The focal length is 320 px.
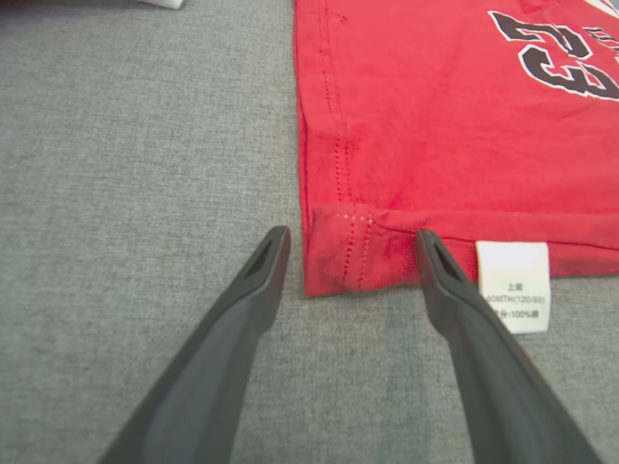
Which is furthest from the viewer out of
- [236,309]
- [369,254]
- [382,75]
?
[382,75]

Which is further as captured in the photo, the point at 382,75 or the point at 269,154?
the point at 382,75

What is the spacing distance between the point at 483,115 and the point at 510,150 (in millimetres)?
24

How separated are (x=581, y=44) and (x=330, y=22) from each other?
0.196 metres

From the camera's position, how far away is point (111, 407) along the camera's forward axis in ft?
0.287

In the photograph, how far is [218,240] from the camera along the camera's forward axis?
0.107 m

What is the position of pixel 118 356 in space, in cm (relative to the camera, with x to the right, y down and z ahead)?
(-5.3, 3.5, 9.2)

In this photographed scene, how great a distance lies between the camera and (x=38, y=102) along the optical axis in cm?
12.1

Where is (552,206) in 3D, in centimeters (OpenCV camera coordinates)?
(10.8, -1.1, 12.7)

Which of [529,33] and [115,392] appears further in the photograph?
[529,33]

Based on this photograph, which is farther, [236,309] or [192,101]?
[192,101]

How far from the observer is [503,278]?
0.327ft

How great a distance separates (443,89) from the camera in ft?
0.500

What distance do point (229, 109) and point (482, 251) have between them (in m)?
0.112

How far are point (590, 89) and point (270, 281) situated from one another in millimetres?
234

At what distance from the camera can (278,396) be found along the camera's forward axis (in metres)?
0.092

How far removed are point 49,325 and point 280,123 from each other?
3.97 inches

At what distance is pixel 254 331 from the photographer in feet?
0.255

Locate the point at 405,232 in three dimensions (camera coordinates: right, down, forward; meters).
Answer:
(0.032, 0.000, 0.100)

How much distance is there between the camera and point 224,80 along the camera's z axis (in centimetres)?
13.7

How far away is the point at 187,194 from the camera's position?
4.41 inches

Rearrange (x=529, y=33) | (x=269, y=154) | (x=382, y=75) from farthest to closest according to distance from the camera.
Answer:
(x=529, y=33), (x=382, y=75), (x=269, y=154)

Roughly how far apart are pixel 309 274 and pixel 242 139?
6.2cm
